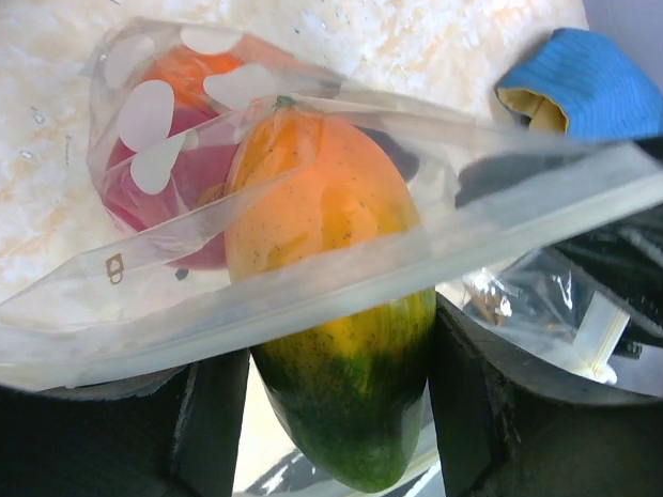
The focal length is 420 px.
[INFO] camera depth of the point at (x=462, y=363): 10.0 cm.
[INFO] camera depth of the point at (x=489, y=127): 43.8 cm.
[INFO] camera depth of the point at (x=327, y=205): 9.7 cm.
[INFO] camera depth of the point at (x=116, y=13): 27.6 cm.
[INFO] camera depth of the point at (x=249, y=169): 10.9 cm.
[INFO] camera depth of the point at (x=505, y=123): 44.9 cm.
